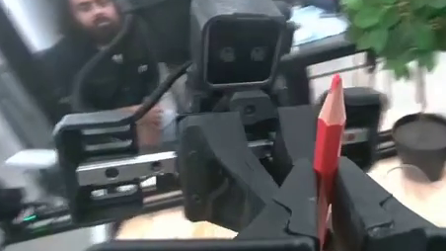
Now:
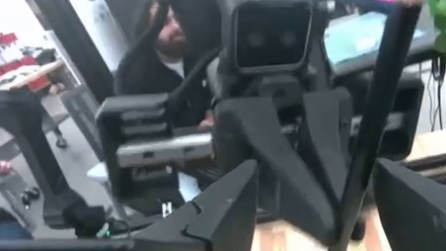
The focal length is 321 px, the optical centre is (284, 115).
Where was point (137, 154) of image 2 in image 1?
moved
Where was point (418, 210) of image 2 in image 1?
on the gripper
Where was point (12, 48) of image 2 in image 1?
out of view
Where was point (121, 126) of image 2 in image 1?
moved
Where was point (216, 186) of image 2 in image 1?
on the gripper
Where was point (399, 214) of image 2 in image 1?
on the gripper
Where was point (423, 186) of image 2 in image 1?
on the gripper
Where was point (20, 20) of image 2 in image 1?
out of view
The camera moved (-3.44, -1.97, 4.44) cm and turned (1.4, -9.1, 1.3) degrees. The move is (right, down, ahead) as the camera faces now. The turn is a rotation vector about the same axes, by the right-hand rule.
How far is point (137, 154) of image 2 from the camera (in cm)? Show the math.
Match in image 1: it moved, so can't triangulate
Depth ≈ 16.5 cm
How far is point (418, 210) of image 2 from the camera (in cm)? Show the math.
Match in image 1: it moves with the camera, so can't triangulate
Depth ≈ 7.6 cm
